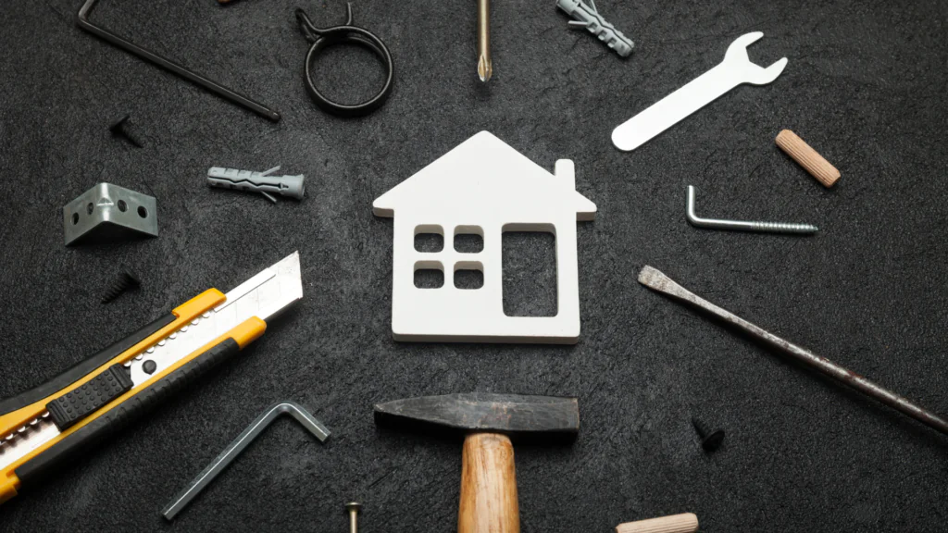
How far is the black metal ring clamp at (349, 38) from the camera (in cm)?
66.1
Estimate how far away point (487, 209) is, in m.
0.638
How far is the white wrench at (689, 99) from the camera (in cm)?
67.1
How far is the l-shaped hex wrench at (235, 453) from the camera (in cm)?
60.9
